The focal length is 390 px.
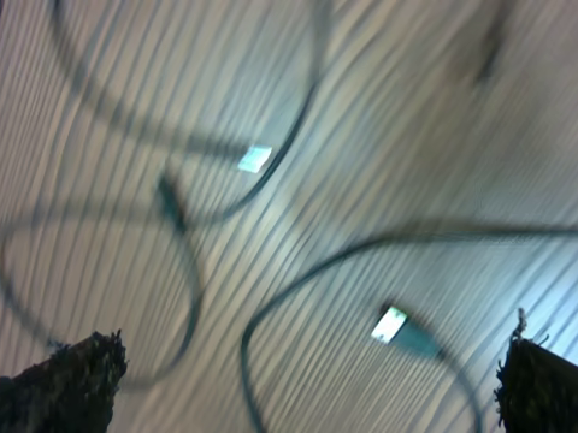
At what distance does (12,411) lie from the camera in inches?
2.56

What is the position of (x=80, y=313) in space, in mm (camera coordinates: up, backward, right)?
(-66, -273, -141)

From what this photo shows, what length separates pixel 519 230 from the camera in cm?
20.5

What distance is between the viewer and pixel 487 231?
0.208 m

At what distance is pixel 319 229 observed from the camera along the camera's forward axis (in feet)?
0.746

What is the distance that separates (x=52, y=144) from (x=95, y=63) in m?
0.059

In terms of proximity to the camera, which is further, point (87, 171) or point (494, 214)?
point (87, 171)

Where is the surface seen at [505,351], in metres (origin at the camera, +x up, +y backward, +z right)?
(-0.079, -0.219, 0.127)

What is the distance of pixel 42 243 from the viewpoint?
26.8cm

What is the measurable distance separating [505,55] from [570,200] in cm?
8.3

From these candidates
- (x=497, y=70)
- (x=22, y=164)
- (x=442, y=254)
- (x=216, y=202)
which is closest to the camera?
(x=497, y=70)

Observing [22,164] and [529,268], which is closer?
[529,268]

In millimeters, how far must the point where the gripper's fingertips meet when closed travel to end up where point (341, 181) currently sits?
138

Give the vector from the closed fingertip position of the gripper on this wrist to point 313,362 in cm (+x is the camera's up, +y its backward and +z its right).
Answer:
(-5.8, -15.1, 1.0)

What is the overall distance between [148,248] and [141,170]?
4.9 cm

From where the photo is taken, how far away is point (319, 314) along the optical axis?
0.238 meters

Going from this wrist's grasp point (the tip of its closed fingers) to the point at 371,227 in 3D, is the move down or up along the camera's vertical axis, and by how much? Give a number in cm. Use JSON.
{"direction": "up", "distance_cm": 2.8}

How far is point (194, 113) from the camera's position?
0.752ft

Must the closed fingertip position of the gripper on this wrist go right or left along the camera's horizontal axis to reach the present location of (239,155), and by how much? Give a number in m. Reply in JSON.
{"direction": "left", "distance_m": 0.035}

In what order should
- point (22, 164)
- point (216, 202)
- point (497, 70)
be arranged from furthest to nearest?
1. point (22, 164)
2. point (216, 202)
3. point (497, 70)

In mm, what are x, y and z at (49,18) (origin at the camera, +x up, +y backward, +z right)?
(116, -236, -139)

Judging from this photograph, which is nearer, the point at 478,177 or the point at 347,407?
the point at 478,177

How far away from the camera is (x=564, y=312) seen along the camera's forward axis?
0.208 meters

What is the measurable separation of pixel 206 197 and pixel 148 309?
87mm

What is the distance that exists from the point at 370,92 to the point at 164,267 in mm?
164

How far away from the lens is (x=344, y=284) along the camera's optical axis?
23.1 centimetres

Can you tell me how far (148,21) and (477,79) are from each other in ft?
0.601
